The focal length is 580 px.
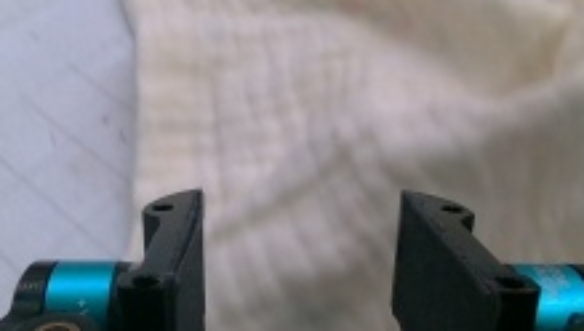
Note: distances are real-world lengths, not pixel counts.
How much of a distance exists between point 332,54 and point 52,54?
9.5cm

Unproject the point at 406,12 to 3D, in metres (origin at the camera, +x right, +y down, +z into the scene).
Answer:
(0.038, -0.052, 0.206)

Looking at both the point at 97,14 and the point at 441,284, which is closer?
the point at 441,284

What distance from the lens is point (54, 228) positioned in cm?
15.4

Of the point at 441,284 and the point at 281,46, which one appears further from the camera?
the point at 281,46

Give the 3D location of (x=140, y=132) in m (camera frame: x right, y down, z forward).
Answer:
(-0.047, -0.010, 0.177)

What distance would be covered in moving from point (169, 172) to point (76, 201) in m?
0.03

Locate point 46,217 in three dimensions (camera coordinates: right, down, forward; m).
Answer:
(-0.068, 0.014, 0.156)

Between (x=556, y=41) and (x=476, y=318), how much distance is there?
13.8 cm

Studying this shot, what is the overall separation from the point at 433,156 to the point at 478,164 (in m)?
0.01

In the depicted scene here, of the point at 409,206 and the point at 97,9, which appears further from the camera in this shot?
the point at 97,9

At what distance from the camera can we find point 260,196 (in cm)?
15.9

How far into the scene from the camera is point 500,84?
18.9 cm

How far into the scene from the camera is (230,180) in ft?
0.56

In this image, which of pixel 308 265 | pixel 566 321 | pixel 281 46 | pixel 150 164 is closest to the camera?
pixel 566 321

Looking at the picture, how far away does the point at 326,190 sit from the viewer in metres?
0.15

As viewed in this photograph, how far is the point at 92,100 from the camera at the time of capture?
0.18 meters

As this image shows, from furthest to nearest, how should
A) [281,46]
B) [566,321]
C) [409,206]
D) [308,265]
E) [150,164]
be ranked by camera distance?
[281,46]
[150,164]
[308,265]
[409,206]
[566,321]

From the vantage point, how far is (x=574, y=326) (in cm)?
7.3

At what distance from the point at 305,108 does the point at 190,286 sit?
10.8 centimetres

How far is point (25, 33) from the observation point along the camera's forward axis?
0.20 m

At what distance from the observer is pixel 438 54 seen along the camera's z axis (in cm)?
19.7
